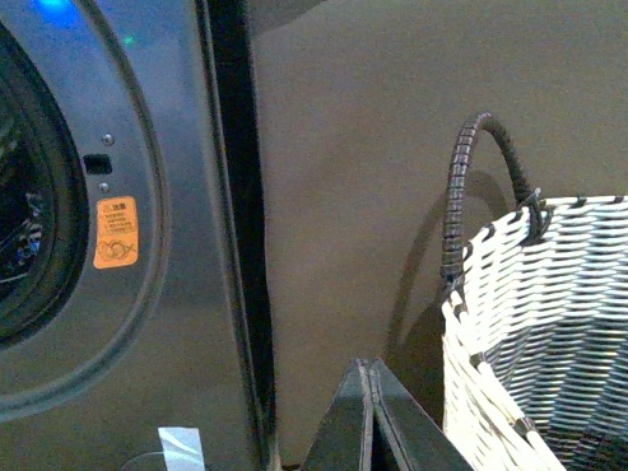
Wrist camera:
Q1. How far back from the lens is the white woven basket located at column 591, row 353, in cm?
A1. 47.5 cm

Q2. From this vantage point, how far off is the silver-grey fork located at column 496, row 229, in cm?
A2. The camera can't see the silver-grey fork from here.

